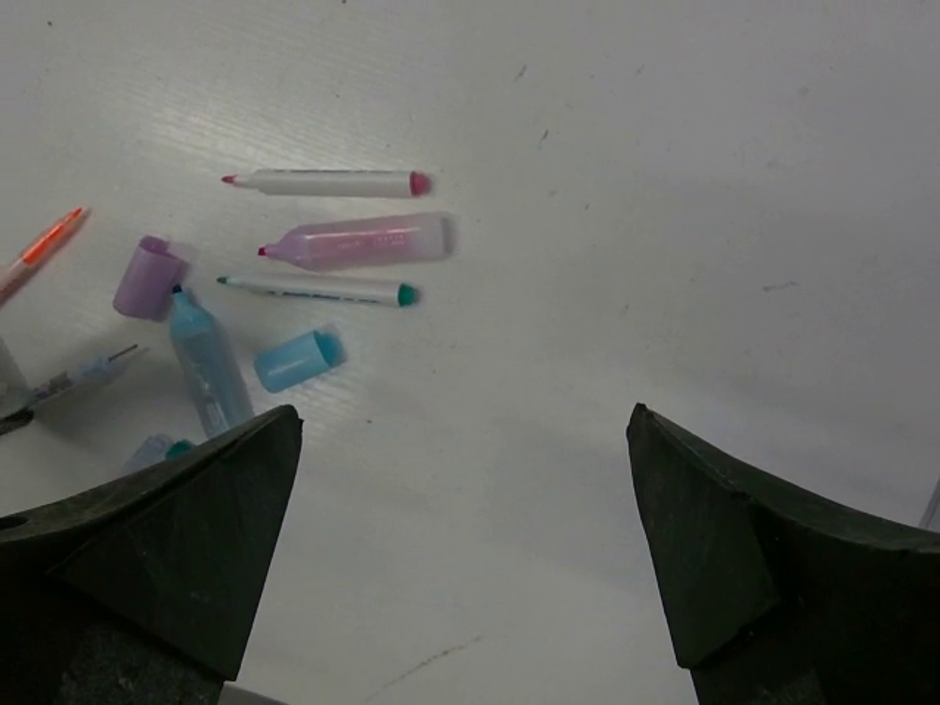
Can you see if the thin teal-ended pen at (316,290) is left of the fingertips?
Yes

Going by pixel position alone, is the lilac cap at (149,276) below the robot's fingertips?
No

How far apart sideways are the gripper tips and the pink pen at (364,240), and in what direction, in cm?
Left 5.9 cm

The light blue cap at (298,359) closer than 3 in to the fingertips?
No

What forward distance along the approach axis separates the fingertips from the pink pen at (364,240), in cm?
16.4 cm

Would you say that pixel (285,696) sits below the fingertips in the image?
Yes

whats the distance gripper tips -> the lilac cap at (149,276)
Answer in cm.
25.1 cm

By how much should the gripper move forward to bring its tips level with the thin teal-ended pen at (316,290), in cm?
14.9 cm

